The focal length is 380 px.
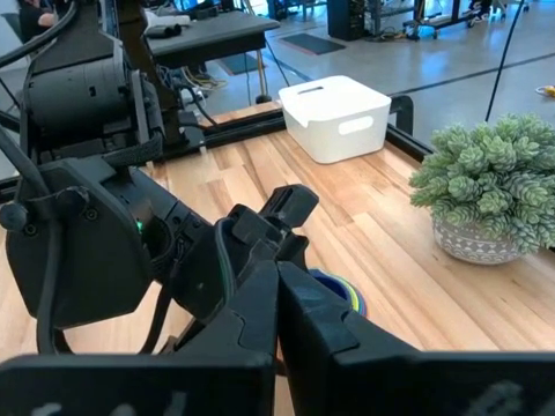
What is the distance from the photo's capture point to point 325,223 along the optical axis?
1.664 feet

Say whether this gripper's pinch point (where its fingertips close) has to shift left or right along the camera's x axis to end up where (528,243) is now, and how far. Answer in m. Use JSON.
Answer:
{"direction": "right", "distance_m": 0.219}

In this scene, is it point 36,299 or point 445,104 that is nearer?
point 36,299

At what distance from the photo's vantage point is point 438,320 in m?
0.365

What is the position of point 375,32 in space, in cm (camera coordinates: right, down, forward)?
(121.9, -221.0, 483.6)

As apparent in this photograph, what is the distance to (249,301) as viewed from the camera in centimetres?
7.6

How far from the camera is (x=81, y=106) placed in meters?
0.201

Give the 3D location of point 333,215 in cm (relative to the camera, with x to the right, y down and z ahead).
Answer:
(7.5, 1.0, 52.0)

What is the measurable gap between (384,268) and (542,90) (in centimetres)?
330.8

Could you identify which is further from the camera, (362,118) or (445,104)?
(445,104)

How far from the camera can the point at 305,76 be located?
4.020m

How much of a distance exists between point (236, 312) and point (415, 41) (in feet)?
17.130

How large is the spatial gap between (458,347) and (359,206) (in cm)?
23.2

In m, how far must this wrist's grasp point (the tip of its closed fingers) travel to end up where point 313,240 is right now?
0.374

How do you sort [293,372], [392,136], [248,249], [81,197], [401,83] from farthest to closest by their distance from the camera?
[401,83]
[392,136]
[248,249]
[81,197]
[293,372]

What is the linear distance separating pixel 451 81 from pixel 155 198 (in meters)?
3.685

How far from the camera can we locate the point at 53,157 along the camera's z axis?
0.208 meters

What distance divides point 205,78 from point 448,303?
385.5cm

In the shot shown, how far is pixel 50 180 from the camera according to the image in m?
0.158

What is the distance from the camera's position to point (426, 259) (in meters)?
0.434

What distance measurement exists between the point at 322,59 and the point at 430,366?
4.867 metres

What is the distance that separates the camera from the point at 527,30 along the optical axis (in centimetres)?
427.1

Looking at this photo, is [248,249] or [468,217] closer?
[248,249]

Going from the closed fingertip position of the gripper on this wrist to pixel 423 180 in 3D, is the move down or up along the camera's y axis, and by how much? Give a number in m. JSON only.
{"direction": "up", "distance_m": 0.048}

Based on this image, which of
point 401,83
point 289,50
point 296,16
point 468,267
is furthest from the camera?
point 296,16

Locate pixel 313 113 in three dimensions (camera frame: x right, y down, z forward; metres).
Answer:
(0.062, -0.165, 0.664)

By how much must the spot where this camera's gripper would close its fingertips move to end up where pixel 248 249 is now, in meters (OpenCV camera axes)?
(-0.017, 0.004, 0.100)
